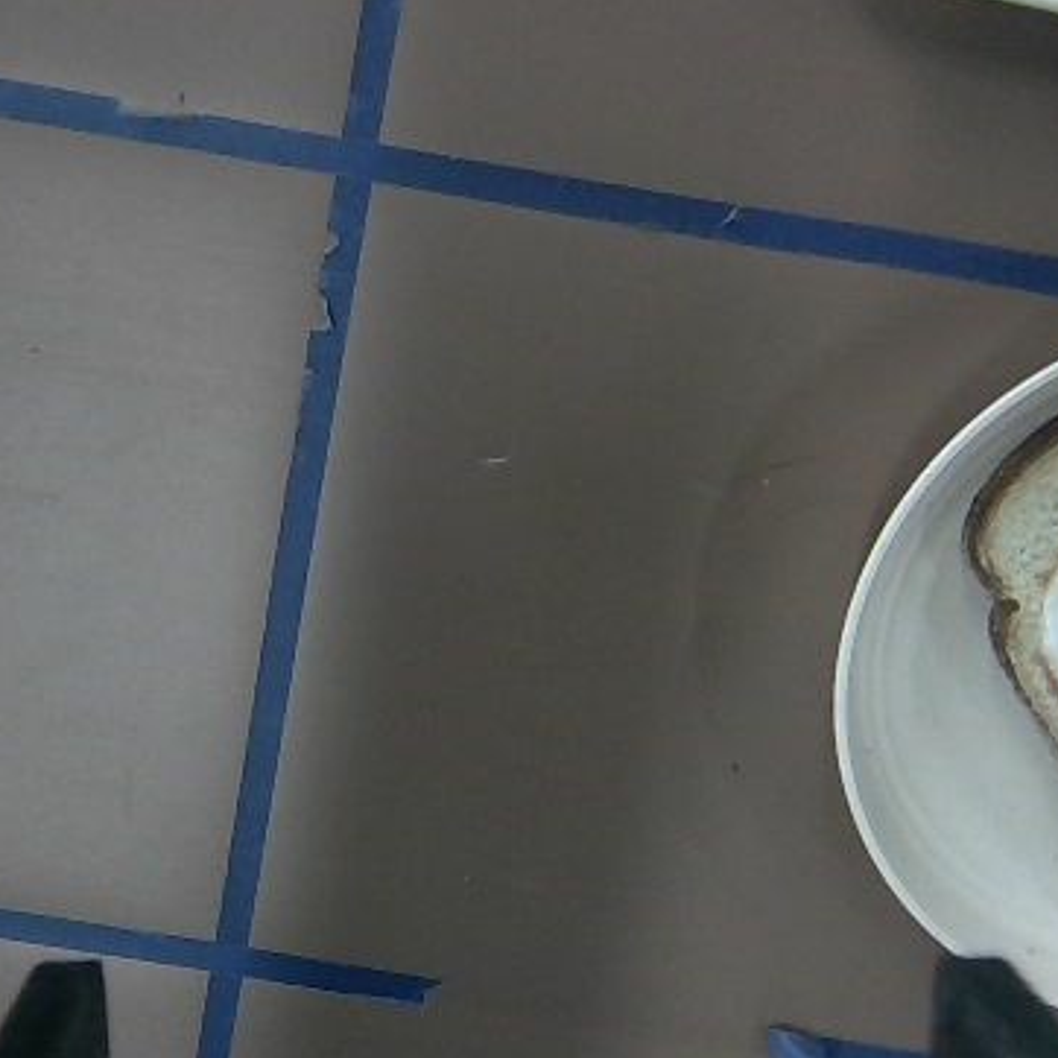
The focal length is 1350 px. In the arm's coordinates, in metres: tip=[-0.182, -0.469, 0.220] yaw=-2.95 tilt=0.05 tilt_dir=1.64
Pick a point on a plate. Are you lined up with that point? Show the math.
Plate: pixel (957, 781)
Going straight down, the gripper lands at: (456, 578)
Error right in the picture ≈ 0.142 m
Error up in the picture ≈ -0.061 m
Picture right, in the arm's axes = (cos(yaw), sin(yaw)) = (cos(-2.95), sin(-2.95)) = (-0.982, -0.190)
Picture up, in the arm's axes = (-sin(yaw), cos(yaw)) = (0.190, -0.982)
Move = error right · picture right + error up · picture up = 0.142 · (-0.982, -0.190) + (-0.061) · (0.190, -0.982) = (-0.151, 0.033) m
New position = tip + move = (-0.182, -0.469) + (-0.151, 0.033) = (-0.333, -0.436) m
Length of the move = √((-0.151)² + 0.033²) = 0.155 m
Lined up (within 0.02 m)? 0.155 ≥ 0.02, so no
